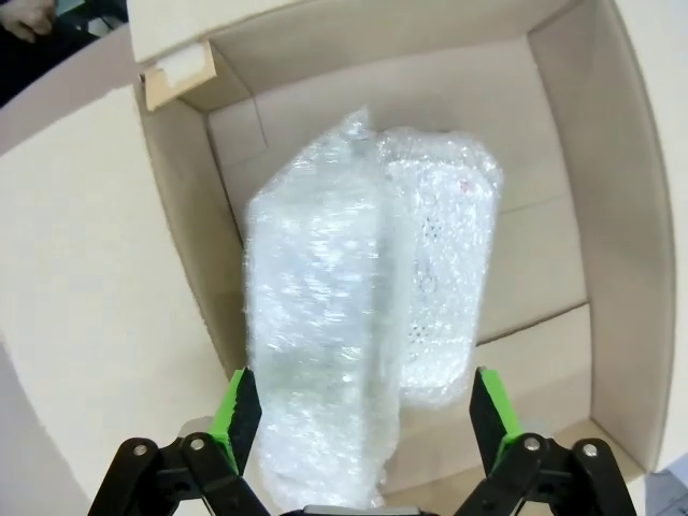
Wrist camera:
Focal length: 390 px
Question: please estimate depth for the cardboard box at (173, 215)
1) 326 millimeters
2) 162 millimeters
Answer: 2) 162 millimeters

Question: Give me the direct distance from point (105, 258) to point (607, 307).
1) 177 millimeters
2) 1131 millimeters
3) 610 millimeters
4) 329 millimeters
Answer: 4) 329 millimeters

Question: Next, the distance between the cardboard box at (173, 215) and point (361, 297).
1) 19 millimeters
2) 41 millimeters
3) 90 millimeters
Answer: 3) 90 millimeters

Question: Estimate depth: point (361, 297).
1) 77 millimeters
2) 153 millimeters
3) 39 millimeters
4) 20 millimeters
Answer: 2) 153 millimeters

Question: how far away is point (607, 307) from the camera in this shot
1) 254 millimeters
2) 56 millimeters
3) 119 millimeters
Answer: 1) 254 millimeters

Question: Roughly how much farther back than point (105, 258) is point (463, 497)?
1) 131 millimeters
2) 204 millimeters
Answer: 1) 131 millimeters

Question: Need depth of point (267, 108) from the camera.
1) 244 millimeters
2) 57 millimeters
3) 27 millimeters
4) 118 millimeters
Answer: 1) 244 millimeters

